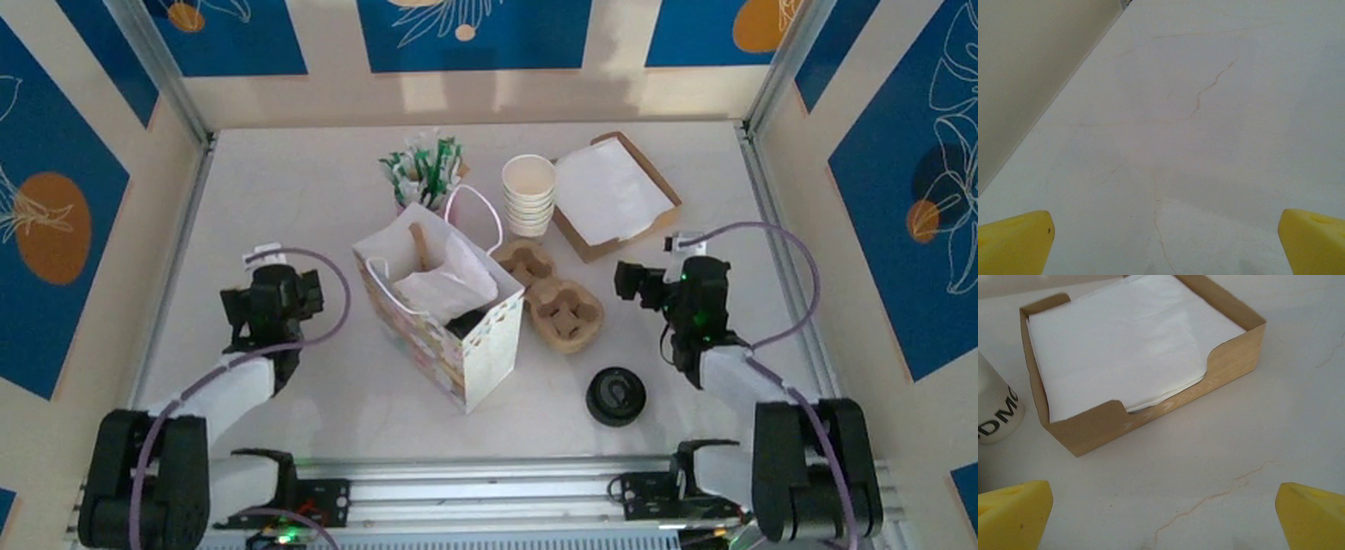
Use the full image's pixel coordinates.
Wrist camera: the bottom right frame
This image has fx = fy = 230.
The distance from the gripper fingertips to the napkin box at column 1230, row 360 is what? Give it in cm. Roughly 15.4 centimeters.
